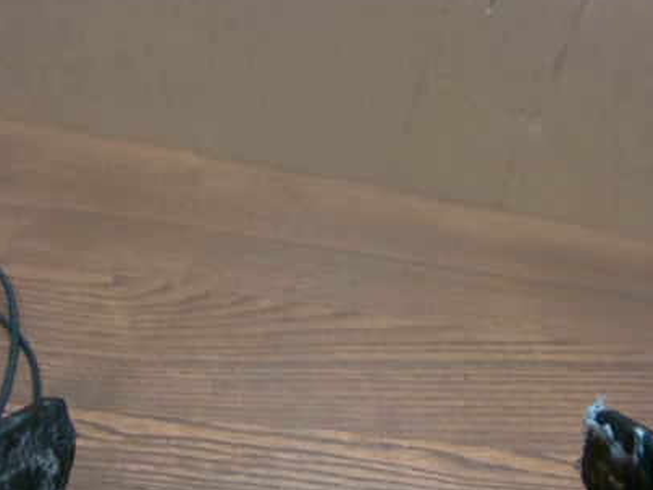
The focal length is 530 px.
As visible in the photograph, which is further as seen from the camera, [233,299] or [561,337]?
[561,337]

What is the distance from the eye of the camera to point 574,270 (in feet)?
1.811

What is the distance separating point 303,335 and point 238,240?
0.416 feet

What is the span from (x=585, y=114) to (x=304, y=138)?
32.9 centimetres

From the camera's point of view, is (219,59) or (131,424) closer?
(131,424)

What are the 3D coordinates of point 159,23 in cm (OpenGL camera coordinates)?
(-16.8, 22.3, -52.9)

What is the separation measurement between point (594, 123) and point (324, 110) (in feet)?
1.052

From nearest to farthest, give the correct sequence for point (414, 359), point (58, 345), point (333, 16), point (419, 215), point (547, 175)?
point (58, 345) < point (414, 359) < point (333, 16) < point (419, 215) < point (547, 175)

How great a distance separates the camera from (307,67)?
56.0 centimetres

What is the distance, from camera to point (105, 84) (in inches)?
21.82

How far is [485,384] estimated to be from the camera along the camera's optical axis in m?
0.369

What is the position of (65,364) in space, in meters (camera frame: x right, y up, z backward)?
(-0.151, -0.069, -0.305)

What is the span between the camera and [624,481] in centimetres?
8.2

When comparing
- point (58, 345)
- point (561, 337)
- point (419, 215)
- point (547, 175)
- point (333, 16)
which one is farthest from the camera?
point (547, 175)

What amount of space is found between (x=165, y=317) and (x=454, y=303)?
0.780ft

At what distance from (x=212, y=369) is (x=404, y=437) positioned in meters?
0.124

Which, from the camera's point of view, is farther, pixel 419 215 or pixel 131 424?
pixel 419 215

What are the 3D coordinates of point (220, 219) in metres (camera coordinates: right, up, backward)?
(-0.097, 0.024, -0.484)

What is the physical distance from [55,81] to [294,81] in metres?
0.249

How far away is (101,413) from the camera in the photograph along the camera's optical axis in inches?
11.13

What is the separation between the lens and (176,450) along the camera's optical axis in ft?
0.897

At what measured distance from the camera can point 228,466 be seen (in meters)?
0.272

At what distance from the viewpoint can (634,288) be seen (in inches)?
21.66
